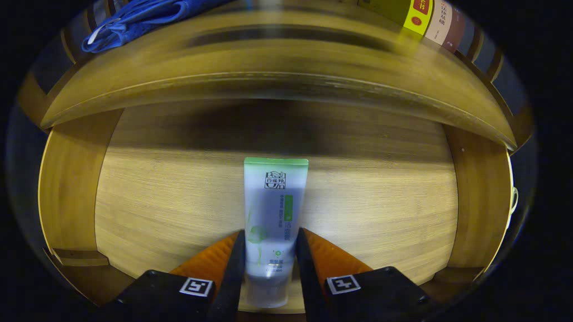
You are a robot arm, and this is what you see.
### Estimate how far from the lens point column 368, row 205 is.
13.5 centimeters, roughly.

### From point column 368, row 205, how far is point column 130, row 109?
I'd say 27.2 centimeters.

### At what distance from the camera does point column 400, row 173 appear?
Point column 400, row 173 sits about 14.3 centimeters away.

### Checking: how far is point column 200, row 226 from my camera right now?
Maybe 12.6 centimeters.

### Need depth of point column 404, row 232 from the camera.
Point column 404, row 232 sits about 13.0 centimeters away.

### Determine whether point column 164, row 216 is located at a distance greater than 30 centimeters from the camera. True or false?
false

